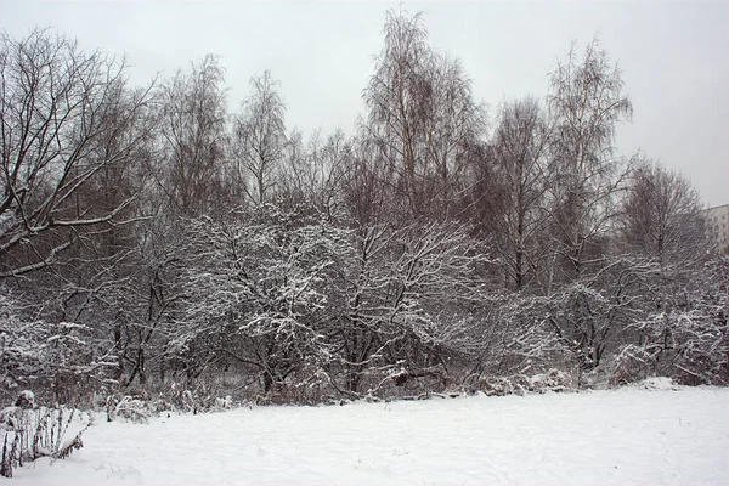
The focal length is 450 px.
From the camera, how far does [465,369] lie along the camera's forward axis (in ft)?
36.6

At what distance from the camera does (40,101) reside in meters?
9.94

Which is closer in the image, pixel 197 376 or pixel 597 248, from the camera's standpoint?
pixel 197 376

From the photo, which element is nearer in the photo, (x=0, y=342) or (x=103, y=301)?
(x=0, y=342)

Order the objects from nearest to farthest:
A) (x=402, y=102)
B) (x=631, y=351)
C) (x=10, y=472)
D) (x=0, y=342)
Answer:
(x=10, y=472) → (x=0, y=342) → (x=631, y=351) → (x=402, y=102)

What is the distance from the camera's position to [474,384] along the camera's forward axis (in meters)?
10.5

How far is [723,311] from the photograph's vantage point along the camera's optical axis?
11484 millimetres

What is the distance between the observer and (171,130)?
17.5m

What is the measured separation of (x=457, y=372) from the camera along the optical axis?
11078 mm

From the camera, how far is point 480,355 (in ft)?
35.8

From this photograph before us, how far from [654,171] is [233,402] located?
69.3 ft

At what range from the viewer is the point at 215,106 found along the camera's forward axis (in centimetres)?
1802

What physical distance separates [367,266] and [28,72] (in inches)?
333

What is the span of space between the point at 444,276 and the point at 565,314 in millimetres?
5217

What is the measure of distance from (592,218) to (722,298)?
13.1 feet

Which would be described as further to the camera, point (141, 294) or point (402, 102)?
point (402, 102)

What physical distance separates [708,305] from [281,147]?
15.5m

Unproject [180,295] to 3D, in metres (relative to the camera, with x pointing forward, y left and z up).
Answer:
(11.34, 4.61, -1.32)

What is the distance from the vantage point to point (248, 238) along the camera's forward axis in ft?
34.8

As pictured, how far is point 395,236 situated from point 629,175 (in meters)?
8.63

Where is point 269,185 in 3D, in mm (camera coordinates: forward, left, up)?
(18125, 3815, 2308)

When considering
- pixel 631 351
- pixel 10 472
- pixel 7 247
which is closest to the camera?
pixel 10 472

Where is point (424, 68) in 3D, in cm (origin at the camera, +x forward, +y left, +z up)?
(1512, -201, 582)
